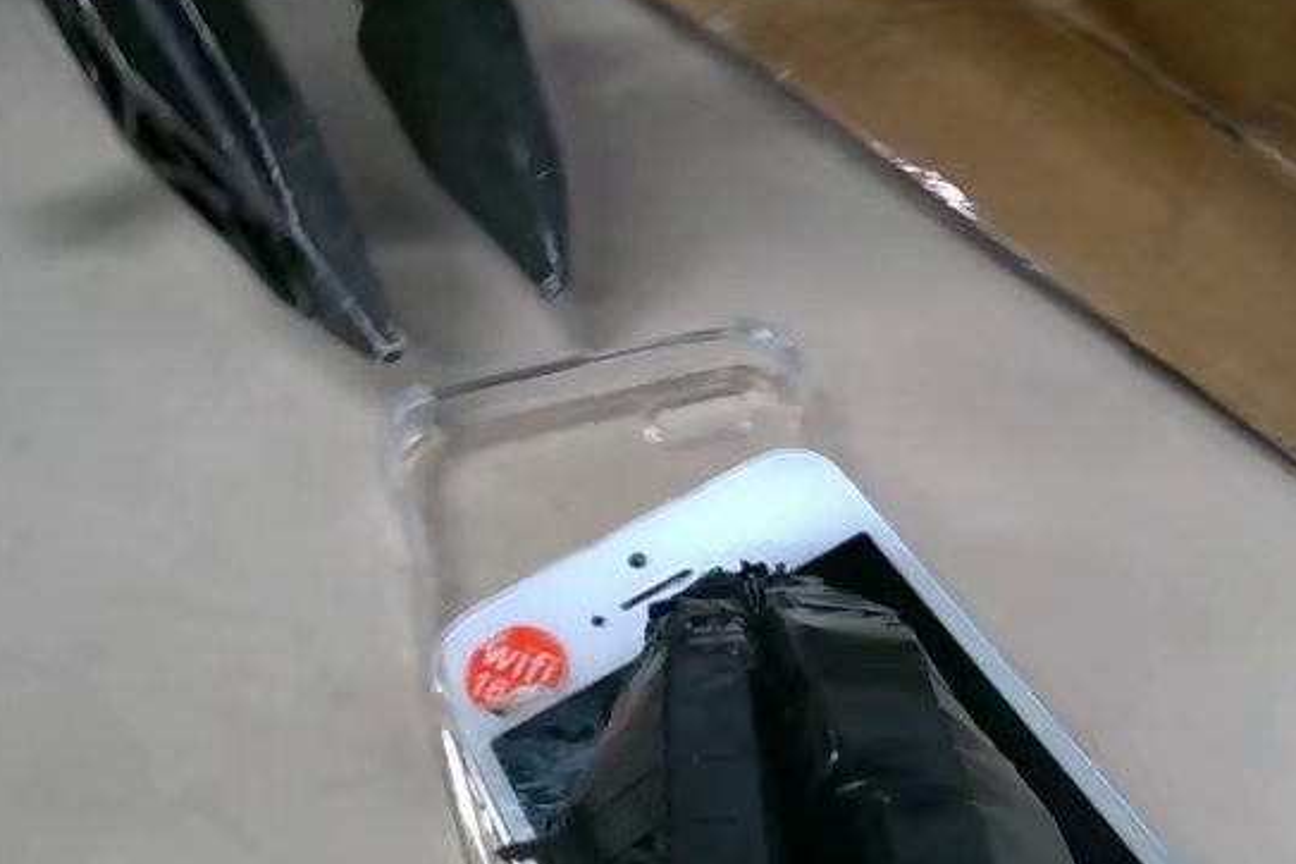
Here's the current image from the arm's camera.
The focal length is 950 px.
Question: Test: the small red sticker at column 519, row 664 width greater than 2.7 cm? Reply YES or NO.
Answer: NO

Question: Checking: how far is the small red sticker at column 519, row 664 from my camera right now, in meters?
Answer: Maybe 0.103 m.

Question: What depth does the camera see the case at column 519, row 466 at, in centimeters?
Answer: The camera is 12.5 cm from the case at column 519, row 466.

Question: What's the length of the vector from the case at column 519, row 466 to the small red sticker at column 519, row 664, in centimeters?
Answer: Just about 3.2 cm.

